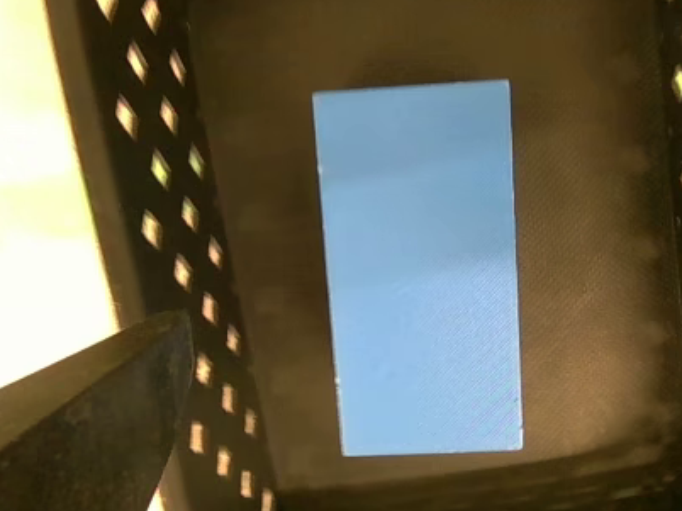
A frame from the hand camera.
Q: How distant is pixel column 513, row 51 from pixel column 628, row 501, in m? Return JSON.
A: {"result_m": 0.133}
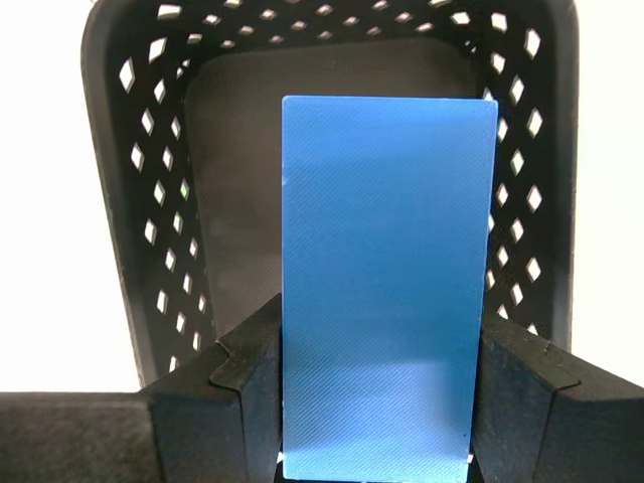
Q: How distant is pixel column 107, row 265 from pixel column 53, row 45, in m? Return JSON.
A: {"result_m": 0.092}
